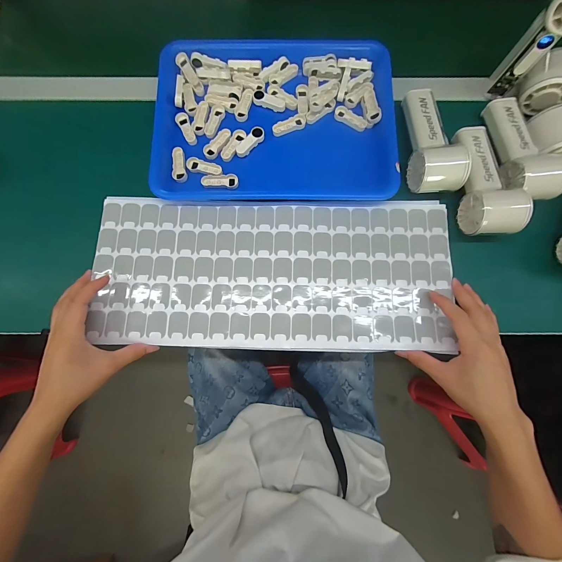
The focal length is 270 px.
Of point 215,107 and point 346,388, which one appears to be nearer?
point 215,107

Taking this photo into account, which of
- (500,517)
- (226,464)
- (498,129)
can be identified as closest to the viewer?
(500,517)

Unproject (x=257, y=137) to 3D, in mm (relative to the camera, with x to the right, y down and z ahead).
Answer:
(-34, -206, 383)

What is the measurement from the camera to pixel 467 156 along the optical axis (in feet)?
1.077

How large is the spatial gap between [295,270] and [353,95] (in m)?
0.279

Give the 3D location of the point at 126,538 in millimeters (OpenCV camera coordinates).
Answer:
(-537, 895, 927)

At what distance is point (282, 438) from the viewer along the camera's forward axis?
1.473ft

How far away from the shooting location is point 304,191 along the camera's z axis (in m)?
0.393

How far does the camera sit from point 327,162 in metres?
0.399

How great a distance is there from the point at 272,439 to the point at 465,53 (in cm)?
85.3

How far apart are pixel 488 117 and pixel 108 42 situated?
943mm

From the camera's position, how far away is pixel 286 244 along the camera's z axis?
361mm

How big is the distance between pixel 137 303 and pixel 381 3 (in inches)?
31.52

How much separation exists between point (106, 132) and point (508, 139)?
643 mm

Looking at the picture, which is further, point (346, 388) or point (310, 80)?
point (346, 388)

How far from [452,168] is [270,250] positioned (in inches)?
9.76

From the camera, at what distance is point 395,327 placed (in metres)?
0.342

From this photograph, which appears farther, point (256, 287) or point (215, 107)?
point (215, 107)

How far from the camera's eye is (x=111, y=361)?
318mm

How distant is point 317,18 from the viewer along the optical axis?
2.105 feet

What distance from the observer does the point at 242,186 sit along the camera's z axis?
38.1 cm

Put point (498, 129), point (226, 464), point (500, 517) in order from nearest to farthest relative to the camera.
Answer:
point (500, 517)
point (498, 129)
point (226, 464)

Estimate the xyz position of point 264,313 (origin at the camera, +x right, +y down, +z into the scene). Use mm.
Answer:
(-22, 42, 346)
